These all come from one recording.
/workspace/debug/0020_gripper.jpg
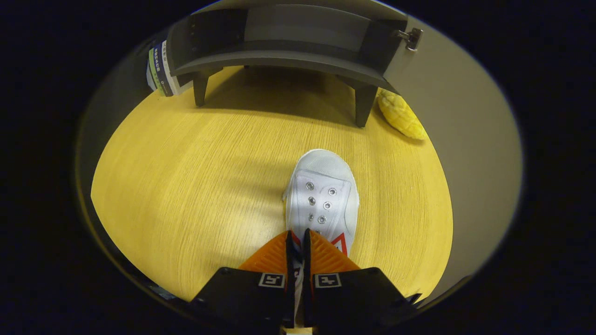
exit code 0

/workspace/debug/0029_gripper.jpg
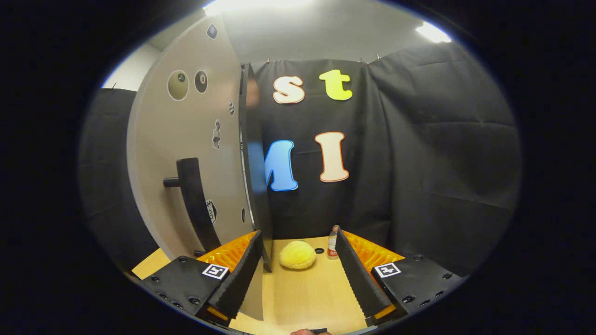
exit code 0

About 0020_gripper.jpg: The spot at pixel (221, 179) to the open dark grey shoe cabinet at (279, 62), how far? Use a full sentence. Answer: The segment joining the spot at pixel (221, 179) and the open dark grey shoe cabinet at (279, 62) has a length of 19.2 centimetres.
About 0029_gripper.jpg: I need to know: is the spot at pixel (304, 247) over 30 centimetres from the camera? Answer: yes
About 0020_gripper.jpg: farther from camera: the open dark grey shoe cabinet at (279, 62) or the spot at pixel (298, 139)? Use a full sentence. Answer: Of the pair the open dark grey shoe cabinet at (279, 62) and the spot at pixel (298, 139), the one farther out is the spot at pixel (298, 139).
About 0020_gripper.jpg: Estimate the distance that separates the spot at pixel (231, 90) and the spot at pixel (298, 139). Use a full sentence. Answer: The distance separating the spot at pixel (231, 90) and the spot at pixel (298, 139) is roughly 23.1 centimetres.
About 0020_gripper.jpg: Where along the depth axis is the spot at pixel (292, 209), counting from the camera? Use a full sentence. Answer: From where the picture was taken, the spot at pixel (292, 209) is about 14.5 centimetres away.
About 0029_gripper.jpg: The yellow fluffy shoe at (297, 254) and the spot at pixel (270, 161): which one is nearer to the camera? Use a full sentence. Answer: Looking at the yellow fluffy shoe at (297, 254) and the spot at pixel (270, 161), what sits nearer the lens is the yellow fluffy shoe at (297, 254).
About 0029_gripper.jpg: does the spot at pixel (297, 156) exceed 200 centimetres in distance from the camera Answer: no
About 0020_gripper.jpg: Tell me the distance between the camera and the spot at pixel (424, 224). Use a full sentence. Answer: From where the picture was taken, the spot at pixel (424, 224) is about 18.2 centimetres away.
